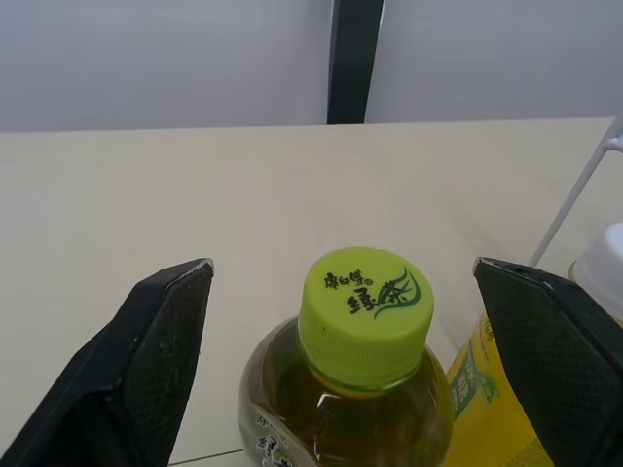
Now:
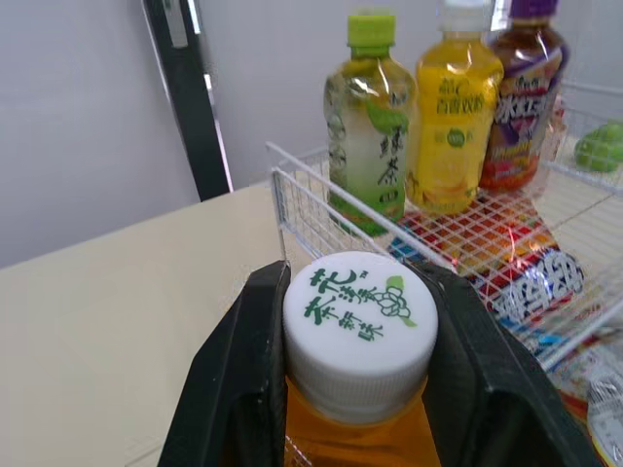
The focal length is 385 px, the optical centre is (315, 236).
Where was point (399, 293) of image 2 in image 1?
moved
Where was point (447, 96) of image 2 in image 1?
out of view
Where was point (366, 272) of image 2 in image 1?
moved
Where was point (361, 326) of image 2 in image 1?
moved
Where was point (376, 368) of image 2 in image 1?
moved
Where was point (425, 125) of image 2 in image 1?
out of view
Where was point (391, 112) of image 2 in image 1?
out of view
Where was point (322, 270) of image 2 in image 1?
moved
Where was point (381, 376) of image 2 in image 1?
moved
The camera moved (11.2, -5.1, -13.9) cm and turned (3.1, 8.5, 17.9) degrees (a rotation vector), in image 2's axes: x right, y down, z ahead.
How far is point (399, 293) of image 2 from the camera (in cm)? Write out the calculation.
Match in image 1: it moved, so can't triangulate
Depth by eye: about 7.9 cm
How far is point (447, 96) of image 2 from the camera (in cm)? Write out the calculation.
Match in image 1: out of view, so can't triangulate
Depth by eye: about 25.4 cm
